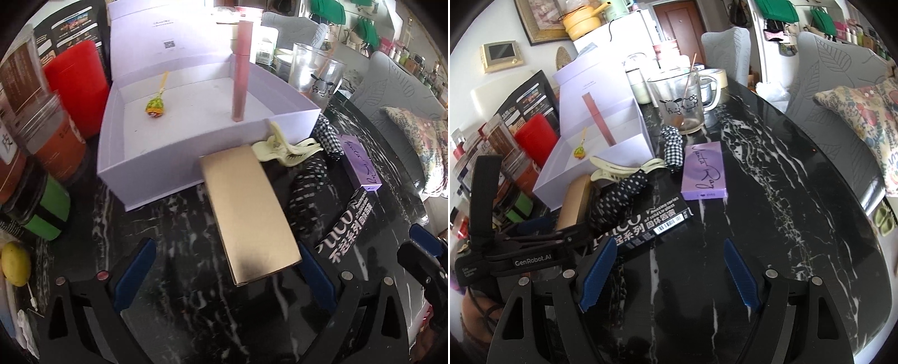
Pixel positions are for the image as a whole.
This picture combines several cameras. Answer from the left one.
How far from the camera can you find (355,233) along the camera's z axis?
12.0 cm

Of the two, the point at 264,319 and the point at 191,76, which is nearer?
the point at 264,319

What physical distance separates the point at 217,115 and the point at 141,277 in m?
0.210

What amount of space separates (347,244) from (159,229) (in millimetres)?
166

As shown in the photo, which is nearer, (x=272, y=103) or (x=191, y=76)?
(x=272, y=103)

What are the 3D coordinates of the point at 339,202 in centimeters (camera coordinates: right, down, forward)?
(12.9, 1.5, 15.8)

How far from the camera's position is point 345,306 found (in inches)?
1.71

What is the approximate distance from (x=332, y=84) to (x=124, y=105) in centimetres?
34.0

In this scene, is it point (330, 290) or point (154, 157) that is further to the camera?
point (154, 157)

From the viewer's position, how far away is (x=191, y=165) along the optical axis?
5.58 inches

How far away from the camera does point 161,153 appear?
0.381ft

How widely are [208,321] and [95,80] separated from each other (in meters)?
0.312

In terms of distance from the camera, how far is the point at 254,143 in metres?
0.153

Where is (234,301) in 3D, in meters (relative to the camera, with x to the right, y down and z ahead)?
(0.009, 0.086, 0.112)

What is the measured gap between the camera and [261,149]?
0.146 meters

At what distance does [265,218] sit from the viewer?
107 millimetres

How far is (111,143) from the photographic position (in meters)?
0.143
